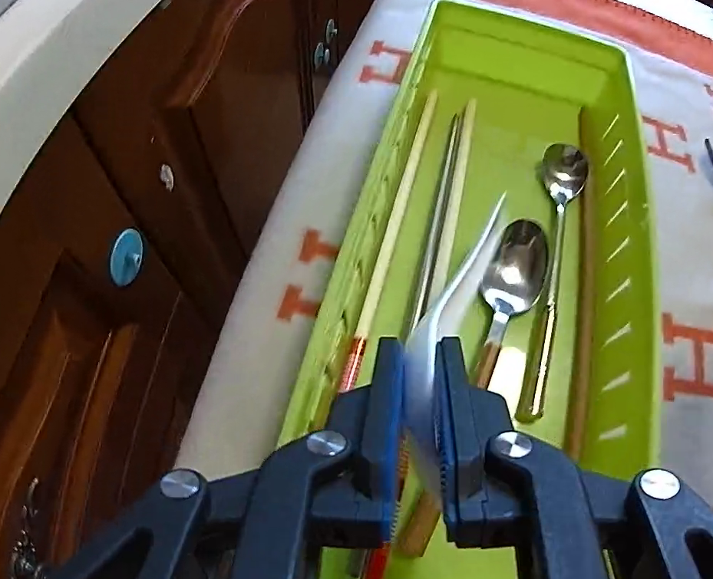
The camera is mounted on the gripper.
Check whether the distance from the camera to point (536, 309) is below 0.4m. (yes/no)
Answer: yes
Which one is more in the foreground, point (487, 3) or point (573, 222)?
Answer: point (573, 222)
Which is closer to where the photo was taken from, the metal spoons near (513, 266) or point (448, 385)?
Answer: point (448, 385)
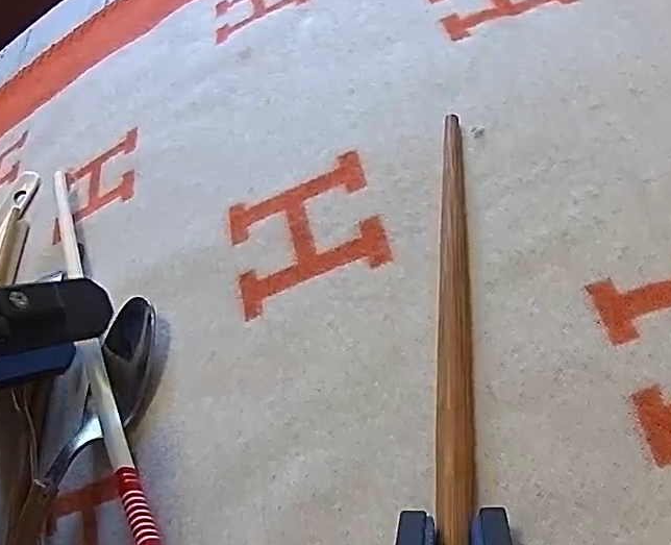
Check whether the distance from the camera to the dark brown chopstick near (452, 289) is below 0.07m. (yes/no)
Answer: no
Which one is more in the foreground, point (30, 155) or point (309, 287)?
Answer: point (309, 287)
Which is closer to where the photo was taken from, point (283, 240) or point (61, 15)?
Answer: point (283, 240)
